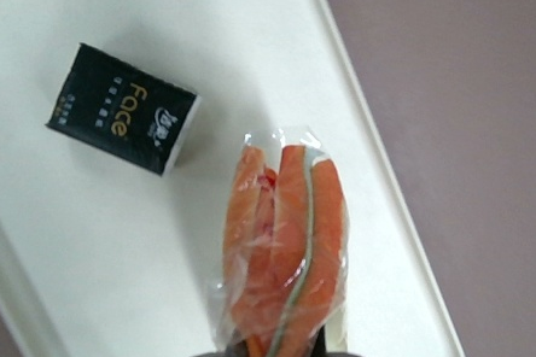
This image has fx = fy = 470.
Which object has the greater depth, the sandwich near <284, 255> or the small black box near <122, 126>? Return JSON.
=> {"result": "small black box"}
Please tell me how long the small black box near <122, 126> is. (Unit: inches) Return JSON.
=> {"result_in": 2.9}
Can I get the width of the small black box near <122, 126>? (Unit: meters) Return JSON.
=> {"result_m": 0.050}
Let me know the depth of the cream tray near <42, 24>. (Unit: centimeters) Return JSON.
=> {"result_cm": 28.9}
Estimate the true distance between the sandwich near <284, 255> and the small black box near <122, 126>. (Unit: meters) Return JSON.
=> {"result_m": 0.171}
